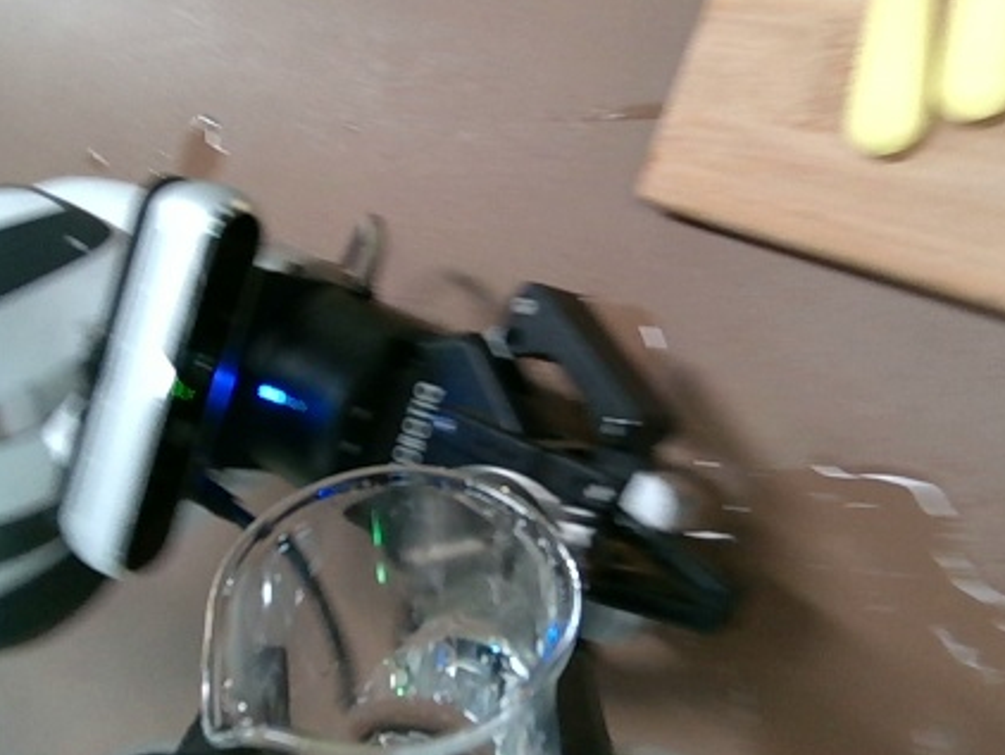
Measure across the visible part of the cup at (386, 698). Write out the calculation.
True size ~ 5.2 cm
Edges: (203, 681), (554, 715)
Size in pixels = sqrt((554 - 203)**2 + (715 - 681)**2) = 353 px
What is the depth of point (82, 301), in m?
0.333
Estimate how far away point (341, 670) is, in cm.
15.5
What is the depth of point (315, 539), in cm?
16.0
